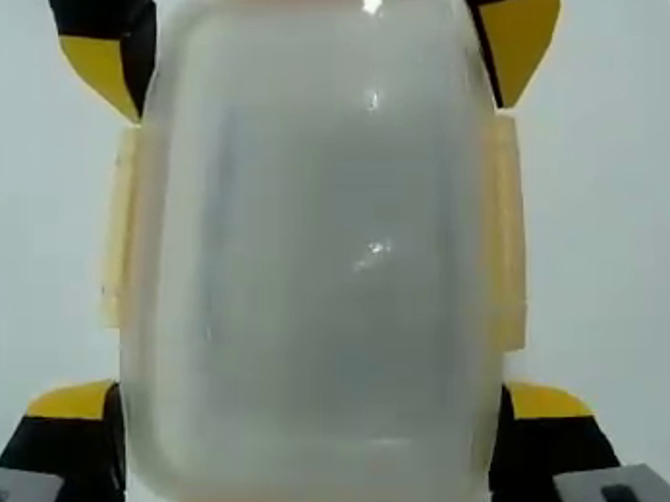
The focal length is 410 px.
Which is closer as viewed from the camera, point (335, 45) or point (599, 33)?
point (335, 45)

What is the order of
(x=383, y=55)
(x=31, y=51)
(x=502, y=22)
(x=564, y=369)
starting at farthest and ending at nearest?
(x=31, y=51)
(x=564, y=369)
(x=383, y=55)
(x=502, y=22)

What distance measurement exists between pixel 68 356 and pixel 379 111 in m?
0.207

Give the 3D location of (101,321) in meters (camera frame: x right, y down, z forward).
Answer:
(-0.122, 0.041, 0.189)

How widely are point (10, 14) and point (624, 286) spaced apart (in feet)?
1.639

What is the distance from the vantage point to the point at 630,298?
0.157 meters

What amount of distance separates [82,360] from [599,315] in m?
0.263

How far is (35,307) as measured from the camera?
198mm

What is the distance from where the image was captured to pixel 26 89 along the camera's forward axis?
8.62 inches

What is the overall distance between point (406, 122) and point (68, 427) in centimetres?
13.0

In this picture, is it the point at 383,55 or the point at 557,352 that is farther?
the point at 557,352

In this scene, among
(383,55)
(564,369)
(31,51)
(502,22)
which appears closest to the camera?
(502,22)

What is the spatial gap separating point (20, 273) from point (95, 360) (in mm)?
82

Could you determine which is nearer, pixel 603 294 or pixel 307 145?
pixel 307 145

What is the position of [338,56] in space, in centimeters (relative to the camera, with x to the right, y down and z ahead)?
(0.1, -6.6, 12.9)

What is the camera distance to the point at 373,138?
0.130 metres

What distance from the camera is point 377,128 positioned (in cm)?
12.9

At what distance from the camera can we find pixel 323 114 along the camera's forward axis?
13.1cm

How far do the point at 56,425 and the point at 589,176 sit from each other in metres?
0.219

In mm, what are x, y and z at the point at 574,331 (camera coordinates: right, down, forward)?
(107, 39, 160)

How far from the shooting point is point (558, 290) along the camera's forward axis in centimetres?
16.3

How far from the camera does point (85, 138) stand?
0.668ft

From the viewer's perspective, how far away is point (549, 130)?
170 millimetres
